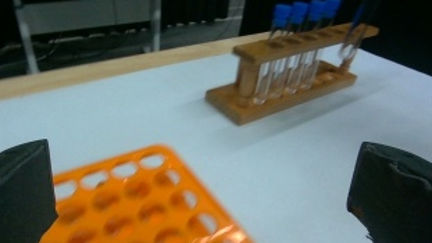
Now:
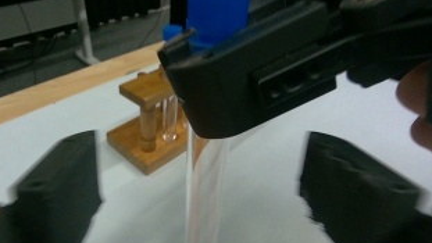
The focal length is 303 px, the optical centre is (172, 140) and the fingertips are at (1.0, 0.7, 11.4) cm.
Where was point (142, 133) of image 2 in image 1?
[241, 91]
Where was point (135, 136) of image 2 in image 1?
[231, 96]
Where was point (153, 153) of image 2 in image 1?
[247, 109]
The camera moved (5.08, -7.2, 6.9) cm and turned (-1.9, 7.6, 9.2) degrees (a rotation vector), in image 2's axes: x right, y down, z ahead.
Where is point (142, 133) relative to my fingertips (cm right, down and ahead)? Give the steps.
Same point in image 1: (241, 91)
Lens distortion: small
With the camera's turn undone = (241, 91) rotated by (1.9, -7.6, -9.2) degrees = (191, 75)
Parallax in y = 75 - 133 = -58 px
Pixels from centre = 75 - 140 = -65 px
Depth = (focal length * move down - pixels from centre * move ahead) / parallax = (303 * (-7.2) - (-65) * 6.9) / (-58) = (-2181.6 - (-448.5)) / (-58) = -1733.1 / (-58) = 29.9 cm
Right of the camera = (x - centre x) * depth / focal length = (142 - 172) * 29.9 / 303 = -3.0 cm
Down from the camera = (y - centre y) * depth / focal length = (133 - 140) * 29.9 / 303 = -0.7 cm
Offset = (right, down, depth) - fingertips = (-3.0, -0.7, 29.9) - (1.0, 0.7, 11.4) = (-4.0, -1.4, 18.5) cm
Between the fingers? no
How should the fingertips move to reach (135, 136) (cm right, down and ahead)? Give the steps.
Same point in image 1: (231, 96)
Lens distortion: small
With the camera's turn undone = (231, 96) rotated by (1.9, -7.6, -9.2) degrees = (182, 81)
Parallax in y = 81 - 136 = -55 px
Pixels from centre = 81 - 140 = -59 px
Depth = (focal length * move down - pixels from centre * move ahead) / parallax = (303 * (-7.2) - (-59) * 6.9) / (-55) = (-2181.6 - (-407.1)) / (-55) = -1774.5 / (-55) = 32.3 cm
Right of the camera = (x - centre x) * depth / focal length = (135 - 172) * 32.3 / 303 = -3.9 cm
Down from the camera = (y - centre y) * depth / focal length = (136 - 140) * 32.3 / 303 = -0.4 cm
Offset = (right, down, depth) - fingertips = (-3.9, -0.4, 32.3) - (1.0, 0.7, 11.4) = (-4.9, -1.1, 20.9) cm
Between the fingers? no
